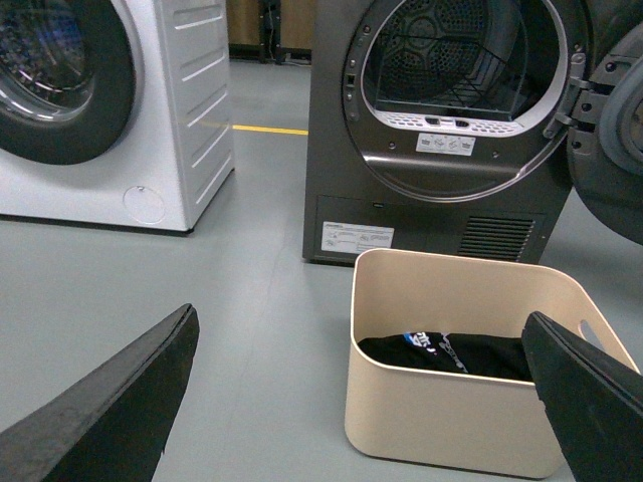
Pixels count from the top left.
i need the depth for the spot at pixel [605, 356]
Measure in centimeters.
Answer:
7.9 centimeters, roughly.
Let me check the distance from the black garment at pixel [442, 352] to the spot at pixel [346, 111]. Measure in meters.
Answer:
Close to 0.515 meters.
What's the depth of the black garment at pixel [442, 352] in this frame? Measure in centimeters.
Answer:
About 73.4 centimeters.
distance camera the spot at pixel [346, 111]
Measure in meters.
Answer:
The camera is 0.834 meters from the spot at pixel [346, 111].
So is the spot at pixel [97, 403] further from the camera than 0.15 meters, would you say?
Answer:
No
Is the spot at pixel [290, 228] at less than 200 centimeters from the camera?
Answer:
Yes
